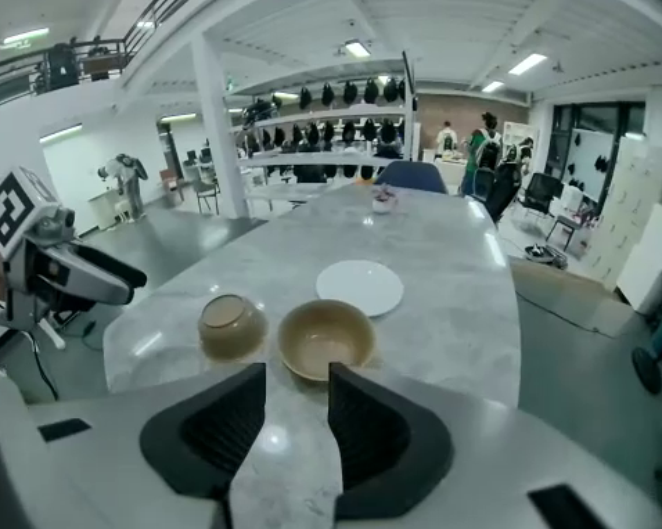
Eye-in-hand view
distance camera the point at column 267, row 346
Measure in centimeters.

Around 28.0 centimeters.

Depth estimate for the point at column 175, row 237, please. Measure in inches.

Estimated at 92.4 inches.

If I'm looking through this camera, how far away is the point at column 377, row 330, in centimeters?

30.6 centimeters, roughly.

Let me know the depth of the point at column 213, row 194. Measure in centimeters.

Depth: 332.5 centimeters.

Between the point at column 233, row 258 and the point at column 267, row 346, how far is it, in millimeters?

Close to 291 millimeters.

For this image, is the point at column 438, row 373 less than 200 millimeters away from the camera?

no

